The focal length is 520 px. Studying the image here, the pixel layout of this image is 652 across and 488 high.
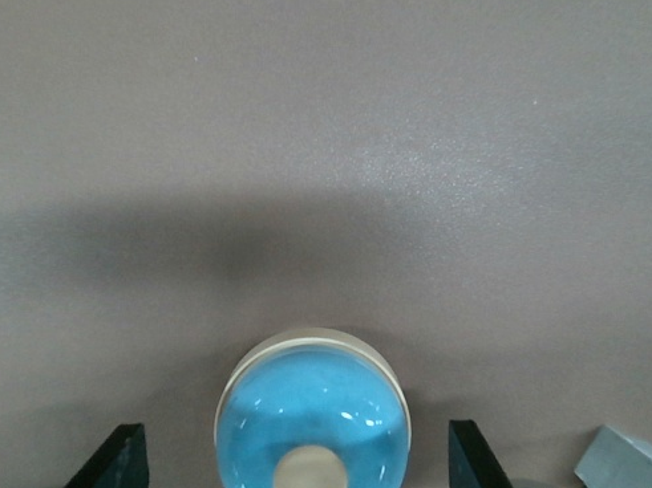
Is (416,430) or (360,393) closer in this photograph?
(360,393)

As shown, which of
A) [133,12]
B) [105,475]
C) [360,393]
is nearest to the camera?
[105,475]

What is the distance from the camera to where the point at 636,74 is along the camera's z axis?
16.8cm

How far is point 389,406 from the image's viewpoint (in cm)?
14.6

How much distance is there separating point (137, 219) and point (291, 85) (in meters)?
0.067

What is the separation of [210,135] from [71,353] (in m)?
0.087

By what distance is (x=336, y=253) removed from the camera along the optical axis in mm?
172

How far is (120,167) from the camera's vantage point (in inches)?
6.66

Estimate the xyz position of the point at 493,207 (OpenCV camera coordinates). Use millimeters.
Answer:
(56, -12, 171)

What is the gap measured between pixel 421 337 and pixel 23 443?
14.0cm

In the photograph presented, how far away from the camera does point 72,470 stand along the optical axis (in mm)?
175

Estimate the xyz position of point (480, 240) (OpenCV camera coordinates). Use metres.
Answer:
(0.052, -0.001, 0.171)

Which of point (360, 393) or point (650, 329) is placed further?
point (650, 329)

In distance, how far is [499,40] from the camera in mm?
167

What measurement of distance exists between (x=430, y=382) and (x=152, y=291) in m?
0.099

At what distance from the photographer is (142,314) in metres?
0.172

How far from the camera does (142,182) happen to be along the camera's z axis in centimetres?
17.0

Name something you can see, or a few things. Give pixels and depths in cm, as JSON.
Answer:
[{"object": "blue bell", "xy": [312, 438], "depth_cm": 13.8}]
